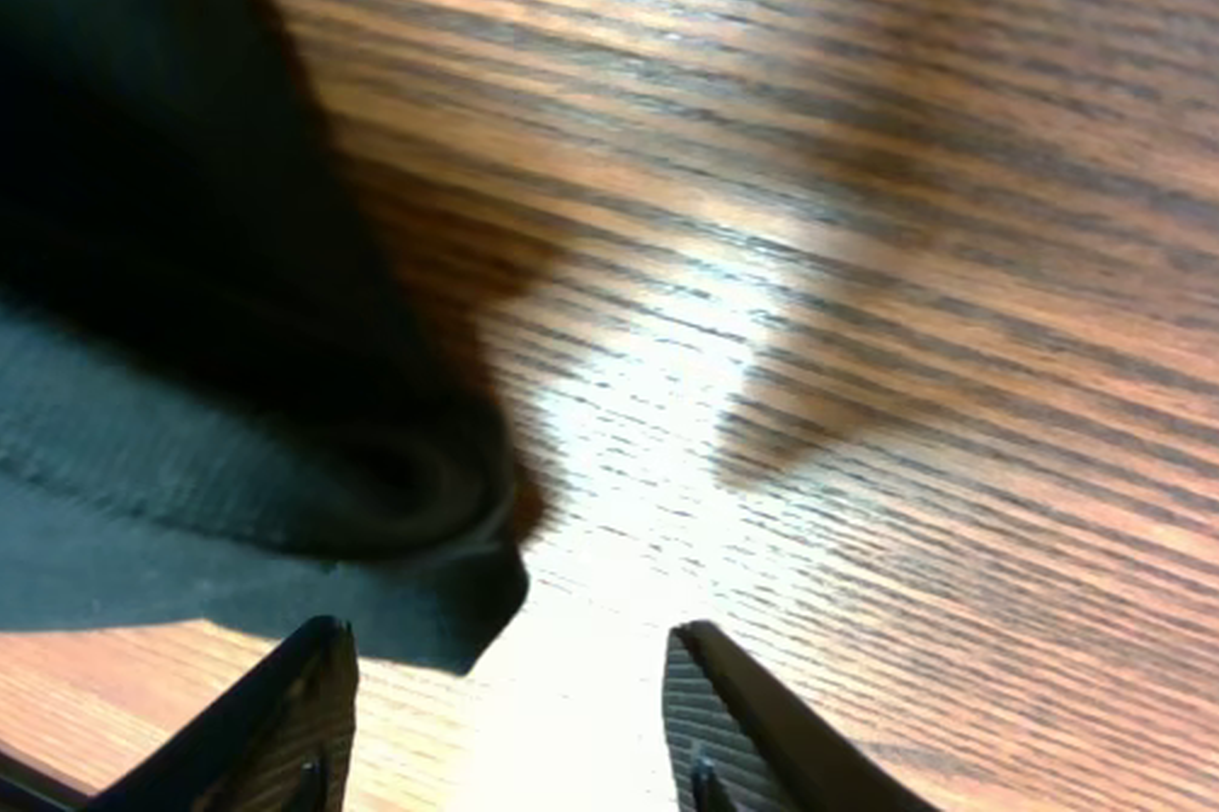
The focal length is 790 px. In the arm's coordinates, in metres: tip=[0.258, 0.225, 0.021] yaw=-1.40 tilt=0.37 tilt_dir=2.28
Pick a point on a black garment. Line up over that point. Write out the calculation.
Black garment: pixel (107, 415)
Spot straight below the gripper: (570, 495)
Gap right in the picture ≈ -0.061 m
Gap up in the picture ≈ 0.016 m
Picture right, in the arm's axes = (cos(yaw), sin(yaw)) = (cos(-1.40), sin(-1.40)) = (0.170, -0.985)
Picture up, in the arm's axes = (-sin(yaw), cos(yaw)) = (0.985, 0.170)
Move = gap right * picture right + gap up * picture up = -0.061 * (0.170, -0.985) + 0.016 * (0.985, 0.170) = (0.005, 0.063) m
Goal = tip + move = (0.258, 0.225) + (0.005, 0.063) = (0.263, 0.288) m
Distance to move = sqrt(0.005^2 + 0.063^2) = 0.063 m
Lined up to begin with (within 0.02 m)? 0.063 >= 0.02, so no
